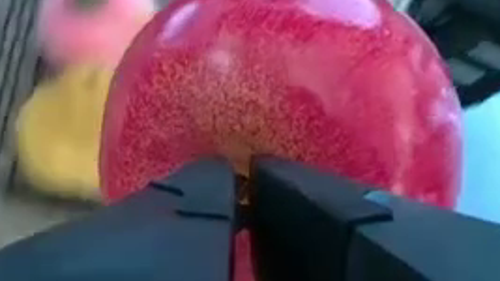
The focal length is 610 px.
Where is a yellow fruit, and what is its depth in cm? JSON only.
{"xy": [60, 115], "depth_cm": 34.7}
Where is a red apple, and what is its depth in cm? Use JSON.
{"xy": [281, 68], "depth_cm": 13.3}
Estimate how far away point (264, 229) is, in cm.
8.6
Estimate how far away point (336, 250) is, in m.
0.070
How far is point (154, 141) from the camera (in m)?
0.137
